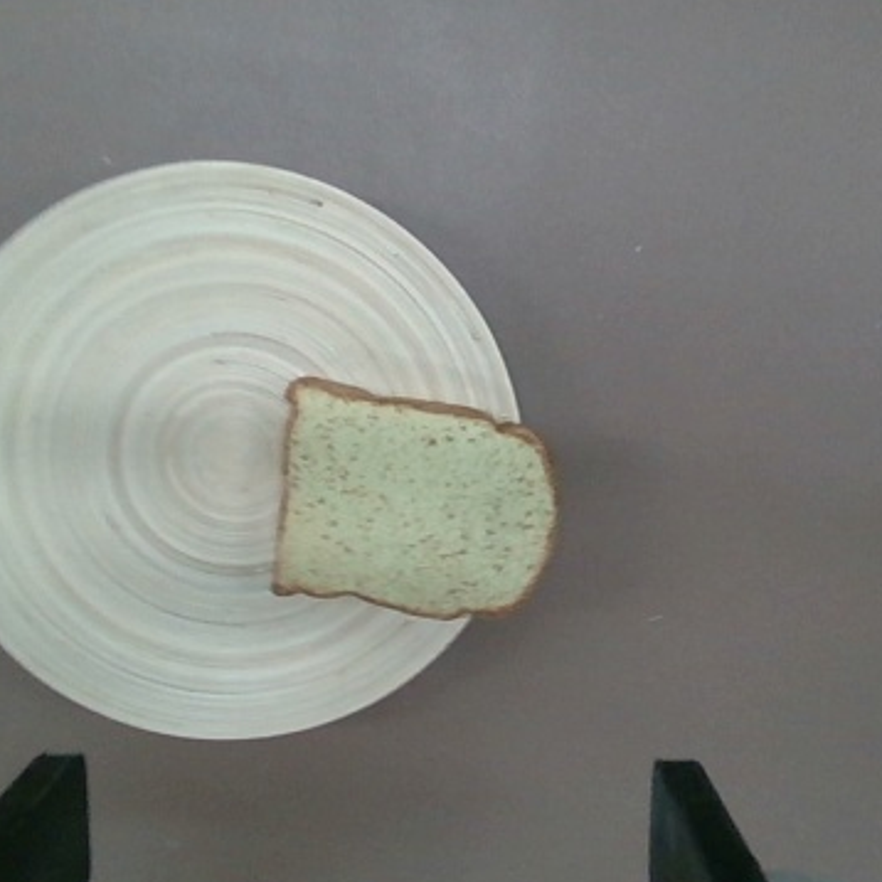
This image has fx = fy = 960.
> in gripper-cam coordinates, is the plate near (117,358) an up move or a down move?
up
> What side-to-side motion aligns the claw with the plate near (117,358) (centimetres)?
left 15.3
> How far apart are the jaw tips and the bread near (417,511) (centimetres)?
32.2
> Robot self-check: advance 20 centimetres in gripper direction; still short of the plate near (117,358)?
yes
